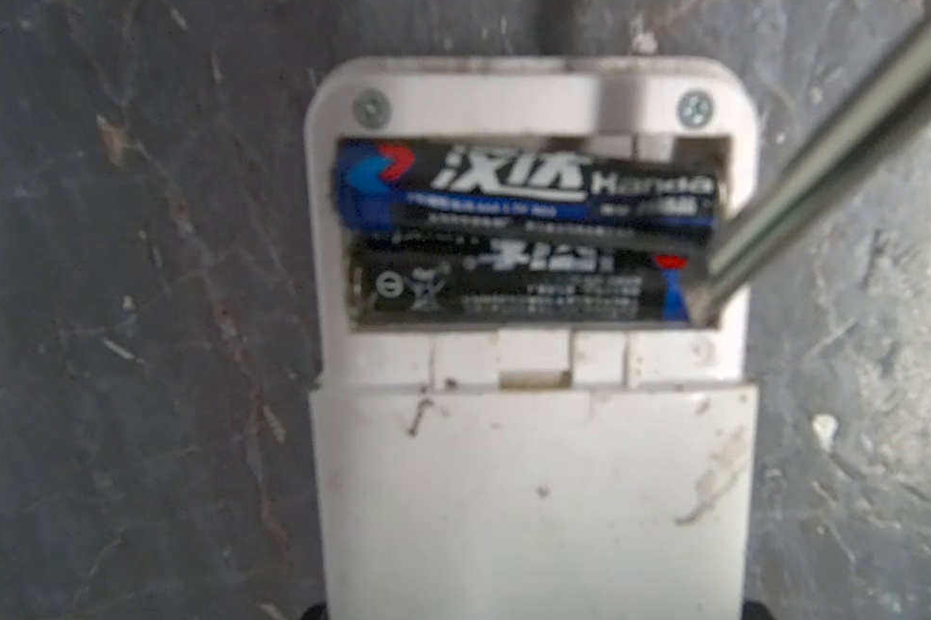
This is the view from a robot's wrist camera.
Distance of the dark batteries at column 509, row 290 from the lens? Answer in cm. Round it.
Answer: 8 centimeters.
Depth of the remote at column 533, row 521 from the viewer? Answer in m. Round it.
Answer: 0.08 meters.
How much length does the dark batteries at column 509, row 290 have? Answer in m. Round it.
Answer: 0.04 meters.
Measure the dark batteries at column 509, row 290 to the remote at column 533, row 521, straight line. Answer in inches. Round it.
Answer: 1 inch.
